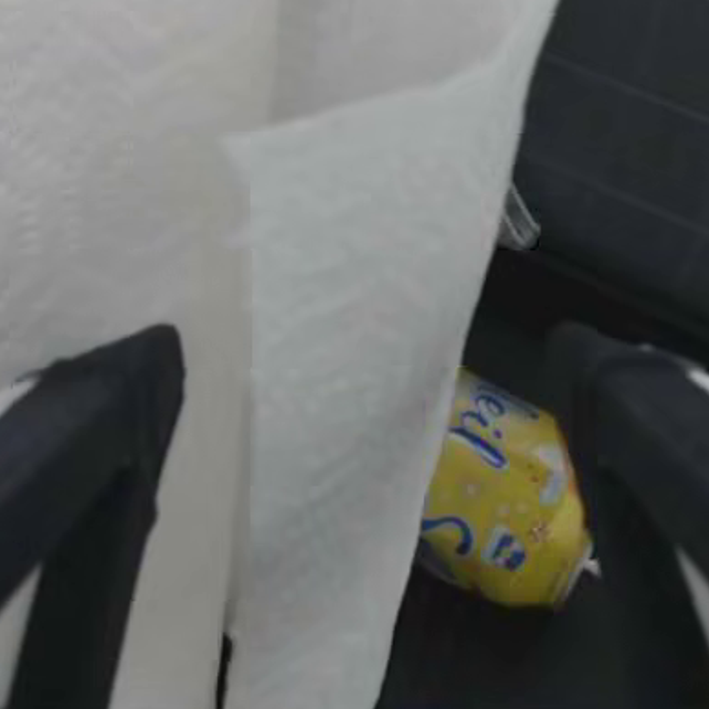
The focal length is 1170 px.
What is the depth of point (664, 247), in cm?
58.5
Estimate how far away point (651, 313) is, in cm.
55.6
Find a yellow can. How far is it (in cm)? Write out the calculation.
Location: (503, 529)
Edges: (489, 598), (539, 409)
Size in pixels = sqrt((539 - 489)**2 + (598 - 409)**2) = 196 px
True size ~ 6.7 cm
Distance = focal length * true size / size in pixels = 1170 * 6.7 / 196 = 40.0 cm
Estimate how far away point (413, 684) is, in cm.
37.8
